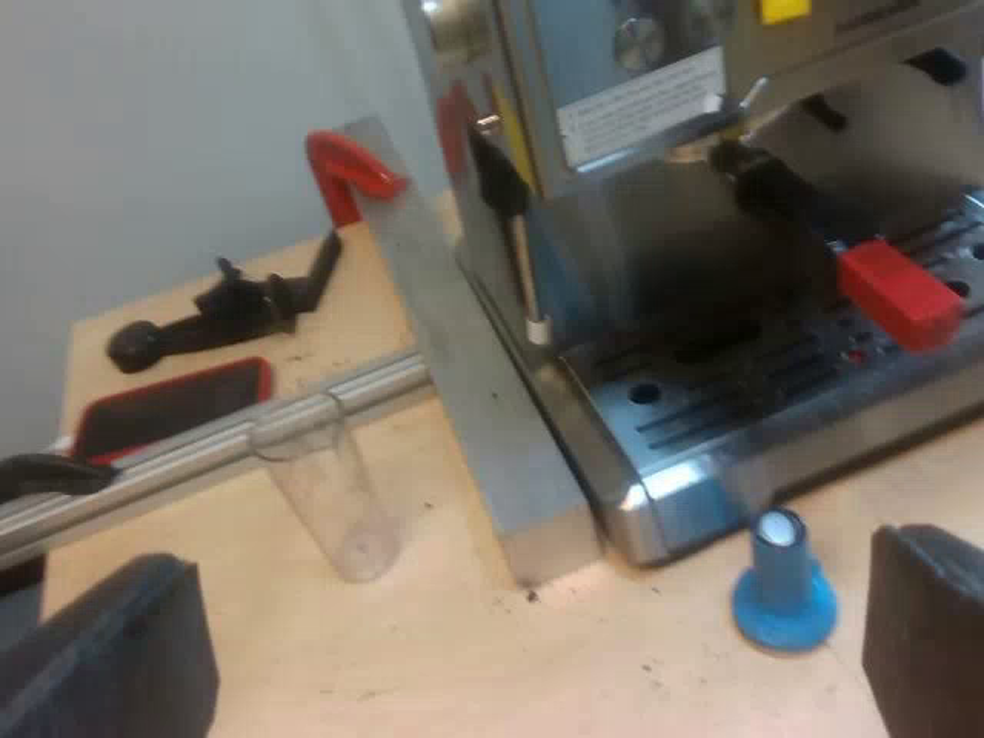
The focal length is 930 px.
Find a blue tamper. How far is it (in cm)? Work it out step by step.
Location: (784, 589)
Edges: (737, 581), (829, 581)
Span in the image = 829 − 737 = 92 px
Actual span ≈ 4.4 cm
Distance from the camera = focal length × actual span / span in the image = 930 × 4.4 / 92 = 44.5 cm
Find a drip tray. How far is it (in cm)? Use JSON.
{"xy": [738, 392], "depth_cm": 51.3}
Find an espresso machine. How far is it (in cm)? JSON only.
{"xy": [646, 93], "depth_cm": 36.0}
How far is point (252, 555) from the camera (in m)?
0.589
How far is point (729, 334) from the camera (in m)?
0.551
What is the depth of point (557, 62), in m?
0.341
